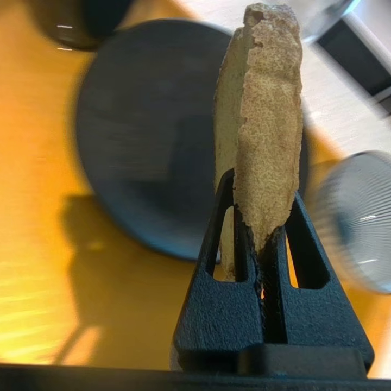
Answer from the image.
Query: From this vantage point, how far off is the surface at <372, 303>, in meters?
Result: 0.288 m.
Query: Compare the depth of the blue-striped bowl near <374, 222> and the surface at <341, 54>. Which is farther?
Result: The surface at <341, 54>.
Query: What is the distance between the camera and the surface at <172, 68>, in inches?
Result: 11.0 in.
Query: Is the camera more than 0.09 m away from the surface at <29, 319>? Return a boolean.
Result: True
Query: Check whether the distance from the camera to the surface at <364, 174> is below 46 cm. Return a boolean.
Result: True
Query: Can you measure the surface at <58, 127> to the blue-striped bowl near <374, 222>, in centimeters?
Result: 27.8 cm.
